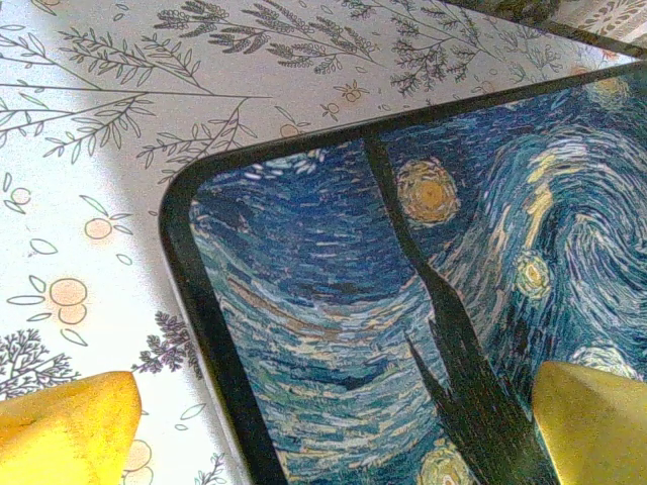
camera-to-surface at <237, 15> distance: 0.185 meters
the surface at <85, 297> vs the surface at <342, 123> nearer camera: the surface at <85, 297>
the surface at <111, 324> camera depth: 0.138 meters
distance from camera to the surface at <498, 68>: 0.245 meters
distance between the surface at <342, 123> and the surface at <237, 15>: 0.071 meters
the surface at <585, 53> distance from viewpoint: 0.285 meters
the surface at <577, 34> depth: 0.303 meters
